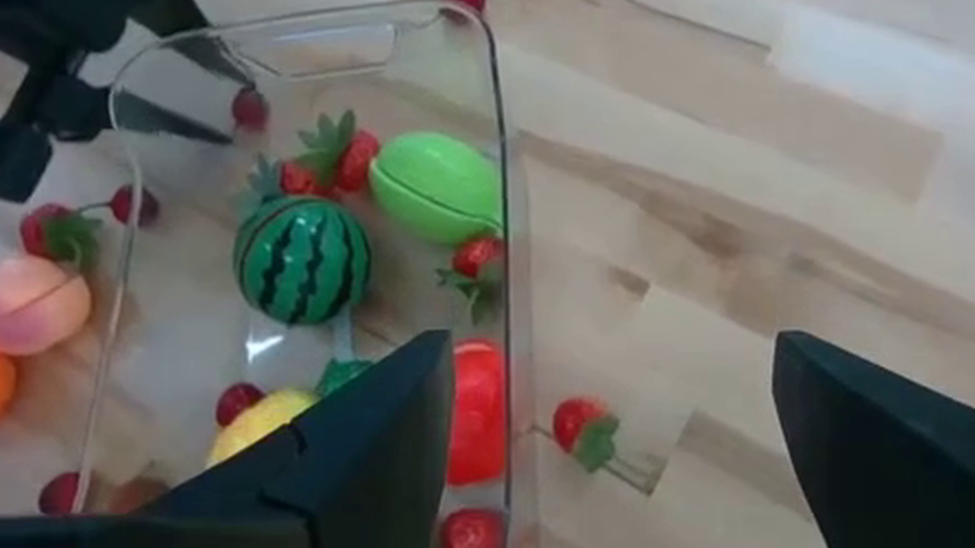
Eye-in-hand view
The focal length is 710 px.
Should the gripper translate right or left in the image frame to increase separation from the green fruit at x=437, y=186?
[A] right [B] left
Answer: [A]
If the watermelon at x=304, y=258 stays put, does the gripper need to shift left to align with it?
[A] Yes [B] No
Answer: [A]
